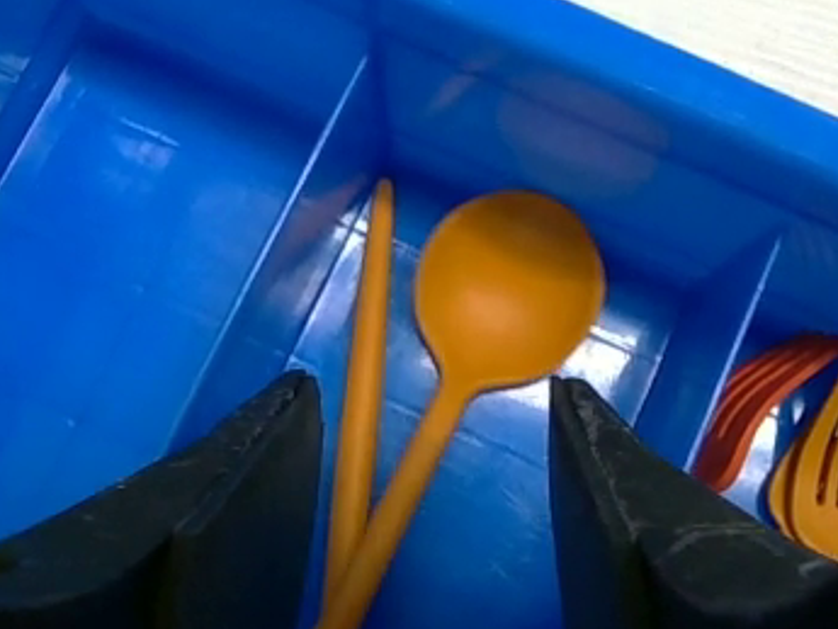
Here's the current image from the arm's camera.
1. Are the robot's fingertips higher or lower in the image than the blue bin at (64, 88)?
lower
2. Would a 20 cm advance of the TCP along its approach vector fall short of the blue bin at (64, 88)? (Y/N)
N
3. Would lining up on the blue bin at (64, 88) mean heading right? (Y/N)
N
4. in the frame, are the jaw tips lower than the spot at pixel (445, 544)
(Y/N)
N
